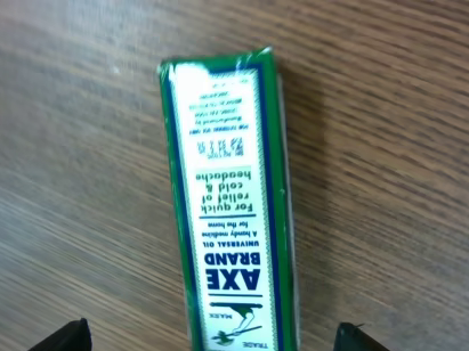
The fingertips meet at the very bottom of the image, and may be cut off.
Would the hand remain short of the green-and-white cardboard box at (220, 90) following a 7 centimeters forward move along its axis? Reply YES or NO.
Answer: NO
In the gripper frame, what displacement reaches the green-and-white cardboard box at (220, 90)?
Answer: 0.3 centimeters to the right; 5.8 centimeters up; 2.9 centimeters forward
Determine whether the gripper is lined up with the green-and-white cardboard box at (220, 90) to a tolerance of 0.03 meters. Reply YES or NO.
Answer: NO
